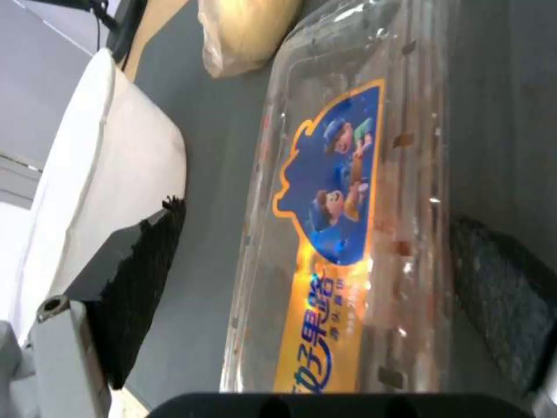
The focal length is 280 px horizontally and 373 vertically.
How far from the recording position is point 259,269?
0.483ft

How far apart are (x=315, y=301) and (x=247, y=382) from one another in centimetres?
4.8

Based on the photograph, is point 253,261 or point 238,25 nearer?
point 253,261

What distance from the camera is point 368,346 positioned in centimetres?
10.4

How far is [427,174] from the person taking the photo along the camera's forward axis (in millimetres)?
108

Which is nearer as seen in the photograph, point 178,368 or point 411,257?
point 411,257

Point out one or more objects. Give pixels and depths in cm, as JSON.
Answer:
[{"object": "bowl", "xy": [98, 175], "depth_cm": 20.9}]

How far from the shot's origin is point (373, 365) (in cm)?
10.1

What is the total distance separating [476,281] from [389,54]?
0.265 feet

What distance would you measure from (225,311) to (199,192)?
0.340ft

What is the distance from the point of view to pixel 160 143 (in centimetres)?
26.6

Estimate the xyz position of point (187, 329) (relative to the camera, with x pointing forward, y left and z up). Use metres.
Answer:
(0.249, 0.081, -0.079)

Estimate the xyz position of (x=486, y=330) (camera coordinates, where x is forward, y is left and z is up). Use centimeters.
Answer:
(8.7, -6.4, -2.8)

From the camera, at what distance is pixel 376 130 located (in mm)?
123

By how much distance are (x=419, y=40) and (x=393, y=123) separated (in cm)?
3.0

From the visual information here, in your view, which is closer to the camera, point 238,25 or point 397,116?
point 397,116

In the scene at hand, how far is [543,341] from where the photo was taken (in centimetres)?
7.0

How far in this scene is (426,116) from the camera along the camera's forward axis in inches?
4.47
